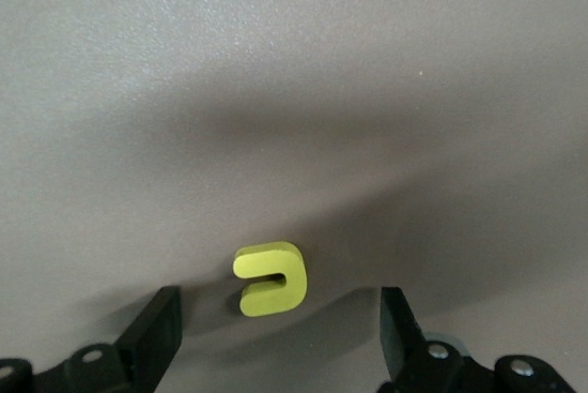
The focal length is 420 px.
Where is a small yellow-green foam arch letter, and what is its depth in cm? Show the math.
Position in the image: (272, 278)
Edges: (265, 243), (277, 313)
Span in the image = sqrt((277 - 265)^2 + (313 - 243)^2) = 71 px
Actual span ≈ 2.5 cm
Depth = focal length * actual span / span in the image = 420 * 2.5 / 71 = 14.8 cm
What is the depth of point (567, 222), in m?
0.157
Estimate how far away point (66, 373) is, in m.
0.105
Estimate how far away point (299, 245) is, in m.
0.149
